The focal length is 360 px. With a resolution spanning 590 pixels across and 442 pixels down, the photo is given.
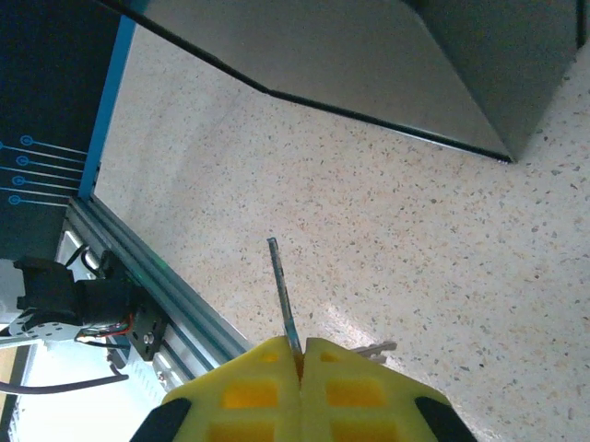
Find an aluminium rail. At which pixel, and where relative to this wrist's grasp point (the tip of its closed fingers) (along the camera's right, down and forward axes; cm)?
[139, 275], offset (-21.9, 3.6, 40.6)

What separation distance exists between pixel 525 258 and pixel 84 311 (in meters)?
0.47

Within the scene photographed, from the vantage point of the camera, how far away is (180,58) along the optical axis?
48.1 cm

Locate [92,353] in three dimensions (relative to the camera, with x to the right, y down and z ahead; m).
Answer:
(-0.331, 0.209, 0.581)

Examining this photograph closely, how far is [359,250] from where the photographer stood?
0.931ft

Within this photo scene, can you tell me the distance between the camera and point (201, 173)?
16.81 inches

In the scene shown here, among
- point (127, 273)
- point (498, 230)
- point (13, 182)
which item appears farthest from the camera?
point (13, 182)

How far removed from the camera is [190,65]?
46.3 cm

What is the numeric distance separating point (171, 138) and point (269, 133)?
0.18 meters

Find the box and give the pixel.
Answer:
(369, 65)

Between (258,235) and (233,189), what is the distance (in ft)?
0.21

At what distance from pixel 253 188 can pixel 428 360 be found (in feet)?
0.73

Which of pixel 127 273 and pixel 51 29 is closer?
pixel 127 273

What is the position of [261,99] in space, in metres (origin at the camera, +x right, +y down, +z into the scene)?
(-0.036, -0.128, 0.370)

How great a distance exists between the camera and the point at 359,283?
281 mm

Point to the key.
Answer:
(283,300)

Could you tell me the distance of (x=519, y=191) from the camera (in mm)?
217

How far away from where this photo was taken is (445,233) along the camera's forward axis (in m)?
0.24

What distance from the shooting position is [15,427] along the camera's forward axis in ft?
2.62
